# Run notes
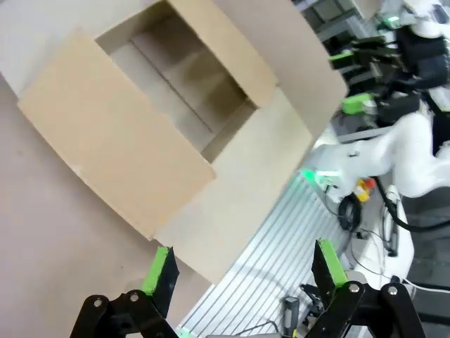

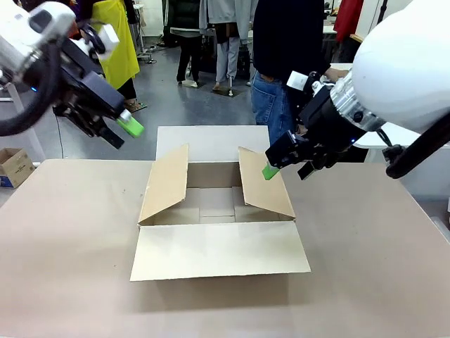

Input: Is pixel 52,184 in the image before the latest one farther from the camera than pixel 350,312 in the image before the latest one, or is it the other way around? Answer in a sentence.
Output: As for pixel 52,184 in the image before the latest one and pixel 350,312 in the image before the latest one, the farther away is pixel 52,184 in the image before the latest one.
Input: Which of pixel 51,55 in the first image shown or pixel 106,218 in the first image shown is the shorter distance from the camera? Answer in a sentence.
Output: Checking pixel 51,55 in the first image shown against pixel 106,218 in the first image shown, the one with less depth is pixel 51,55 in the first image shown.
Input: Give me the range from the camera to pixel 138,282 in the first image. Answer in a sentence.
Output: From where the picture was taken, pixel 138,282 in the first image is about 411 mm away.
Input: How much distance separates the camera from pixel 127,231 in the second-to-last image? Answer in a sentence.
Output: In camera coordinates, pixel 127,231 in the second-to-last image has a depth of 414 mm.
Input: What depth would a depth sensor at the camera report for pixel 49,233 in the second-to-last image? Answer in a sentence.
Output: The depth of pixel 49,233 in the second-to-last image is 330 mm.
